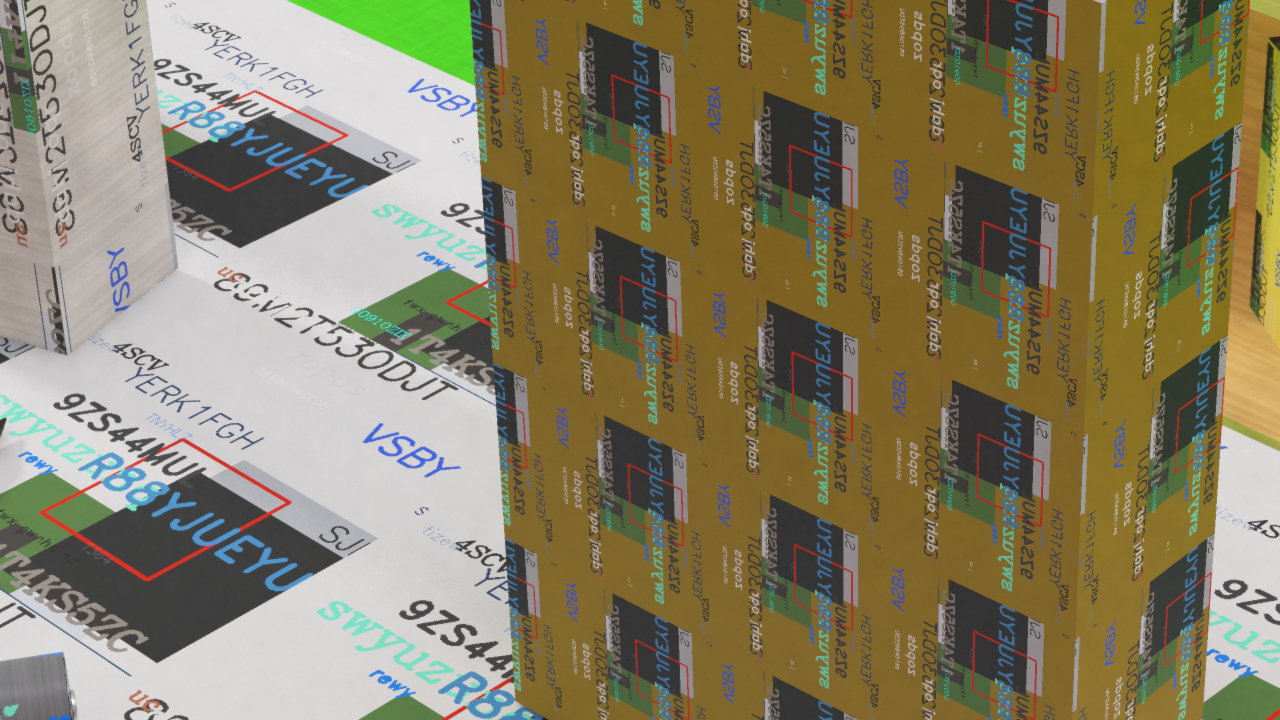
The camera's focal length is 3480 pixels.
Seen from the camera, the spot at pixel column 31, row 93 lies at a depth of 1.099 m.
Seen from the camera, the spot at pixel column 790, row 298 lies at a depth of 0.830 m.
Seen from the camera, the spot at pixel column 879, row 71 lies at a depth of 0.778 m.
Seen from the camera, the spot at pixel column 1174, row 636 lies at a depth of 0.849 m.
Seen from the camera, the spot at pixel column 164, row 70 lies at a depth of 1.326 m.
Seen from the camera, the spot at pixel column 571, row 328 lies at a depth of 0.894 m.
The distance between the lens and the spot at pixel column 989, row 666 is 0.836 m.
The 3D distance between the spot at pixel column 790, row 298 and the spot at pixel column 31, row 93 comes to 0.359 m.
